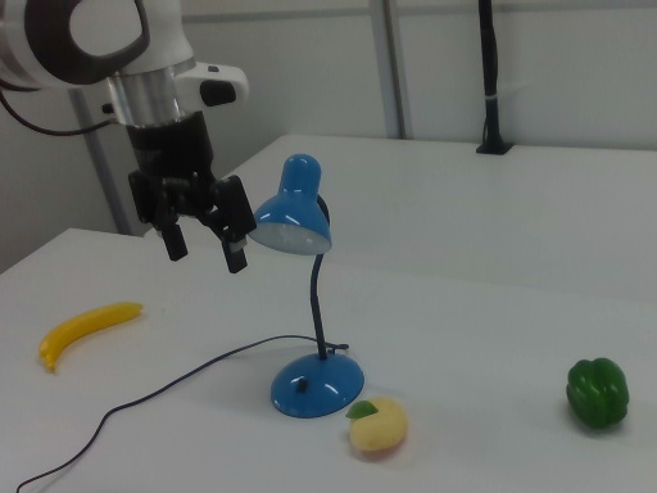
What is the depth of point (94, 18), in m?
0.629
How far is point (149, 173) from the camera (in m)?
0.770
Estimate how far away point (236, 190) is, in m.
0.778
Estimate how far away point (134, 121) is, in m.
0.734
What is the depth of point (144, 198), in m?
0.841
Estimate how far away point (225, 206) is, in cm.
77.2
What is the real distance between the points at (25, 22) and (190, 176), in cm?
21.3
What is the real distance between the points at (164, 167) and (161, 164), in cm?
0.4
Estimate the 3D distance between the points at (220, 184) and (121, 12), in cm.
17.9
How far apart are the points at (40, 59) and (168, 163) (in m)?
0.163
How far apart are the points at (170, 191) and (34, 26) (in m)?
0.228
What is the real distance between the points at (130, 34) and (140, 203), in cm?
22.9
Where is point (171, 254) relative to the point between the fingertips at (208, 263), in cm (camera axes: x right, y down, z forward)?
-4.4, -1.1, 1.1
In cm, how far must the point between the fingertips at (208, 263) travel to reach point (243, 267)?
5.0
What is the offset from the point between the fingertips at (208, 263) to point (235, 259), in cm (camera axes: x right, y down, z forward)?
3.8, -0.2, -3.9
